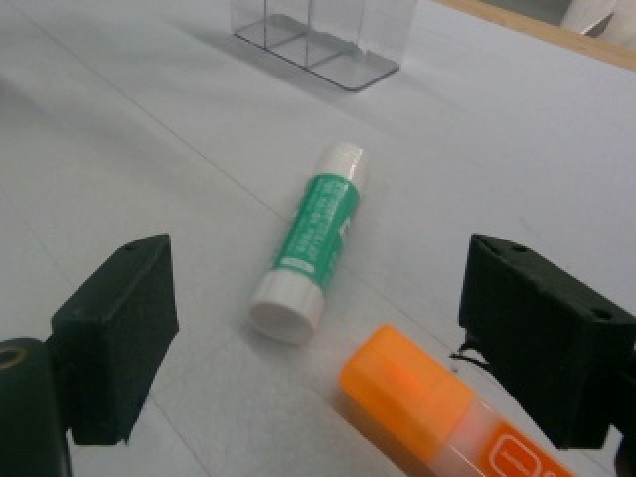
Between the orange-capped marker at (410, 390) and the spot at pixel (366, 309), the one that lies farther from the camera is the spot at pixel (366, 309).
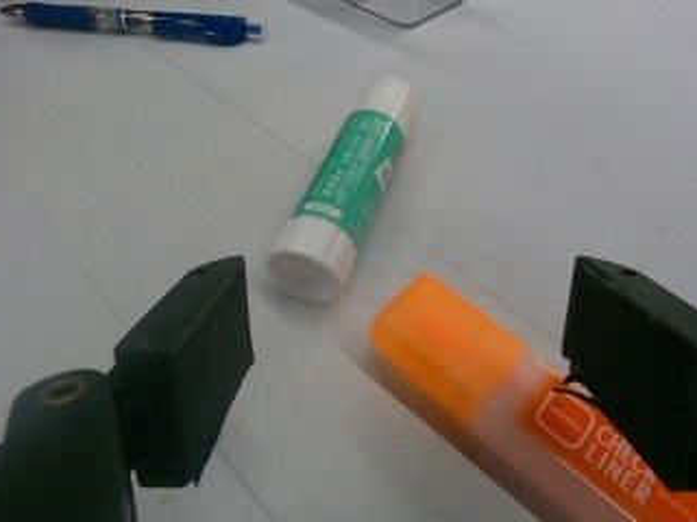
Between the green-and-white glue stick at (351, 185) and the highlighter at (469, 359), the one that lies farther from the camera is the green-and-white glue stick.
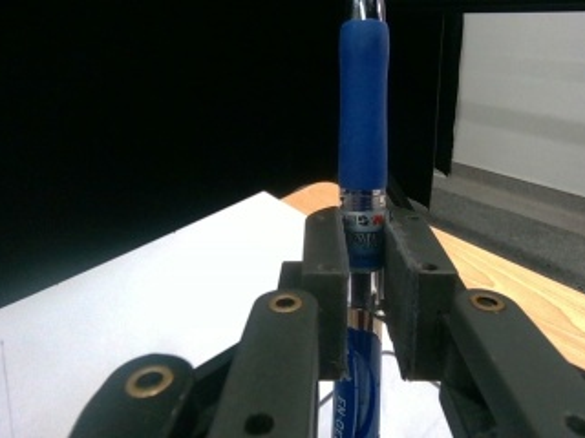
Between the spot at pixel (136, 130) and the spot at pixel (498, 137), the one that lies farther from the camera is the spot at pixel (498, 137).
